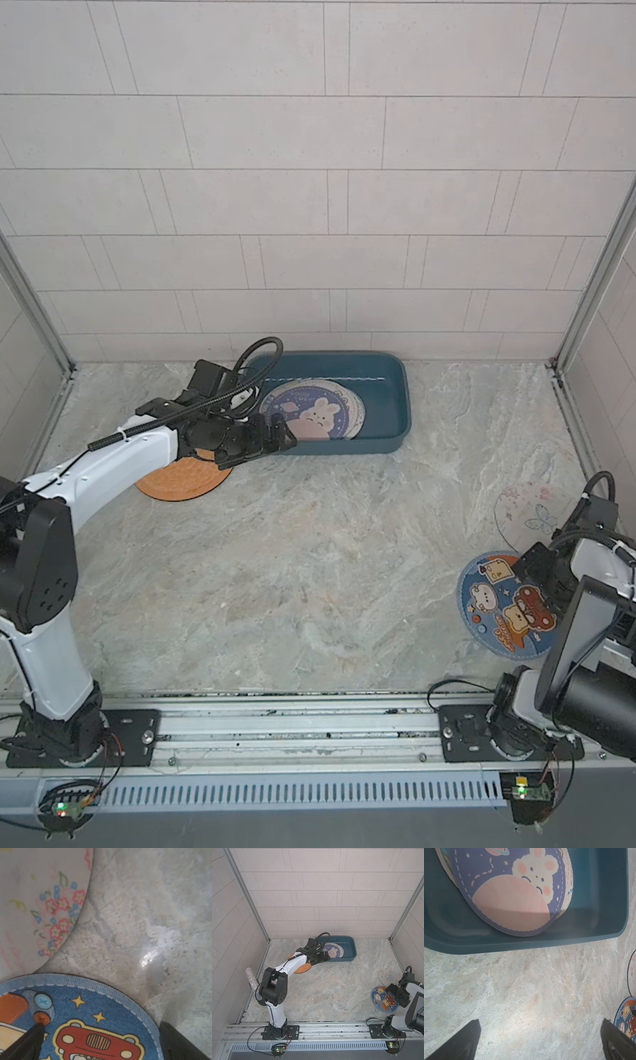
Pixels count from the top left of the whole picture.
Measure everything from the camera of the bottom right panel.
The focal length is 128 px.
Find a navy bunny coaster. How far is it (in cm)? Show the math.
Pixel: (513, 890)
Edges: (457, 883), (565, 883)
Span in pixels = 565 - 457 = 108 px
True span ≈ 17.3 cm
Depth = focal length · true span / span in pixels = 128 · 17.3 / 108 = 20.5 cm
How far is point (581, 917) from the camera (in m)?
0.28
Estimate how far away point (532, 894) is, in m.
0.21
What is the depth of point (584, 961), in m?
0.30
